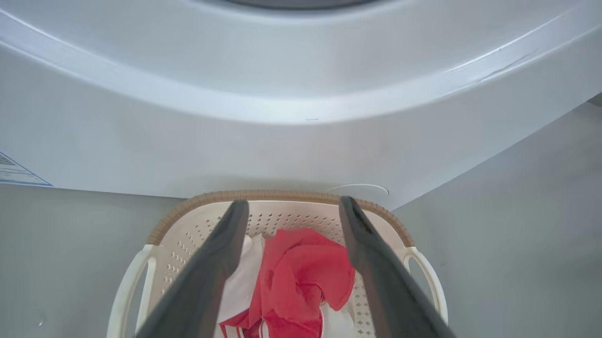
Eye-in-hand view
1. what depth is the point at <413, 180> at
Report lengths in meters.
0.27 m
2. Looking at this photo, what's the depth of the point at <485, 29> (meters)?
0.13 m
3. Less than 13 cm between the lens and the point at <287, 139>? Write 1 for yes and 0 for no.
0
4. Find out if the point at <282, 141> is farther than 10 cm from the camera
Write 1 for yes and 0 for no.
1
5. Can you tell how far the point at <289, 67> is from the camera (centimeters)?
15 cm
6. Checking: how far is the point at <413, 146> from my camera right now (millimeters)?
209 mm
